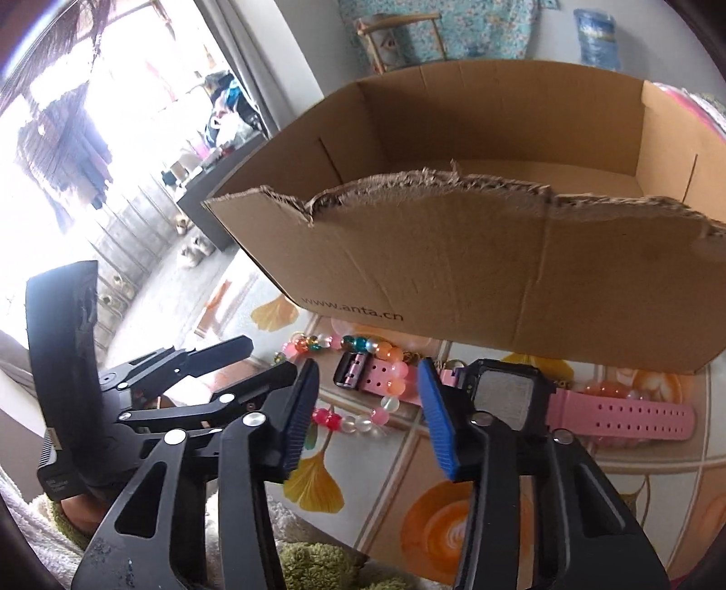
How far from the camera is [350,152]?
0.873 feet

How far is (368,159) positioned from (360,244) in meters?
0.216

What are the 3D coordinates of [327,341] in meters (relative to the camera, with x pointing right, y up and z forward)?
(-0.034, -0.031, 0.224)

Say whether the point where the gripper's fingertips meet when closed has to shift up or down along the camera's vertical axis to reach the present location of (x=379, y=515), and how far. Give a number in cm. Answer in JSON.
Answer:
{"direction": "down", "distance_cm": 9.9}

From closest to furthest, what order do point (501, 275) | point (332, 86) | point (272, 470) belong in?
point (272, 470)
point (501, 275)
point (332, 86)

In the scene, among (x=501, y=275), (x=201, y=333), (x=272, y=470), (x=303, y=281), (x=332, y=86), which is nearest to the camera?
(x=272, y=470)

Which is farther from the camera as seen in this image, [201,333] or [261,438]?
[201,333]

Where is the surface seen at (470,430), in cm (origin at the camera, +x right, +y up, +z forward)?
(2.9, -3.7, 7.3)

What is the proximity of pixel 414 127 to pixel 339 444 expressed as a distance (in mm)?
318

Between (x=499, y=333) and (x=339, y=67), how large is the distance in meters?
1.940

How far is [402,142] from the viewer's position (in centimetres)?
29.2

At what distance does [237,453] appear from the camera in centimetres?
6.2

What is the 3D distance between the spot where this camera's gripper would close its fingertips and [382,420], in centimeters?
5.9

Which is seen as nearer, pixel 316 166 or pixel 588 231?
pixel 588 231

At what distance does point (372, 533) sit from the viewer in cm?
13.8

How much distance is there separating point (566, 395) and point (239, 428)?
6.26 inches

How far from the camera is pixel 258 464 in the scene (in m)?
0.065

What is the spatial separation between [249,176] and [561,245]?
0.193 m

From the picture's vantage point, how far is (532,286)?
0.101 metres

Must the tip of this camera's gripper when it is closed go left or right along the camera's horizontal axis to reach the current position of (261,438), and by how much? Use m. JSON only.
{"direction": "left", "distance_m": 0.034}

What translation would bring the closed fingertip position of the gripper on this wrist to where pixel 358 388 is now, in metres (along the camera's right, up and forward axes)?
(-0.009, -0.023, 0.063)

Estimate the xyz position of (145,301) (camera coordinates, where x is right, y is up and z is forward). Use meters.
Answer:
(-1.799, 0.019, 1.746)

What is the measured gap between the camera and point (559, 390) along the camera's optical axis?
5.06 inches

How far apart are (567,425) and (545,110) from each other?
0.284m

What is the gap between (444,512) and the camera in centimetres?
12.9

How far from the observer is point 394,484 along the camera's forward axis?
0.507 feet

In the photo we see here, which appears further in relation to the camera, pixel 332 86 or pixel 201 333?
pixel 332 86
